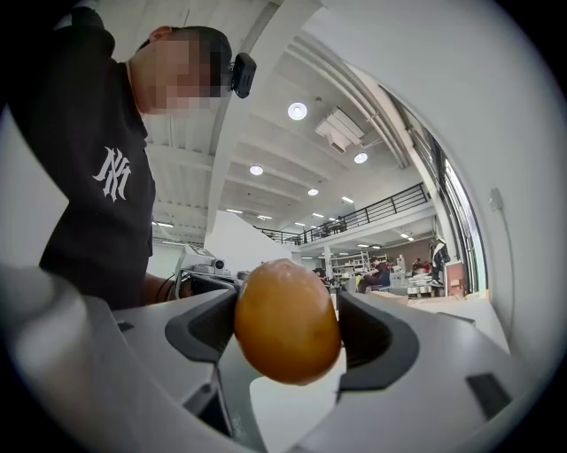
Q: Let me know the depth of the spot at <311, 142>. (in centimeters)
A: 439 centimeters from the camera.
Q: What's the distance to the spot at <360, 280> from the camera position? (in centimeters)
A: It's about 345 centimeters away.
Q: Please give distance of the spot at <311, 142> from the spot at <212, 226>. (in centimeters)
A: Around 438 centimeters.
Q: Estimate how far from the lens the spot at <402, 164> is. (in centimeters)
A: 375 centimeters.
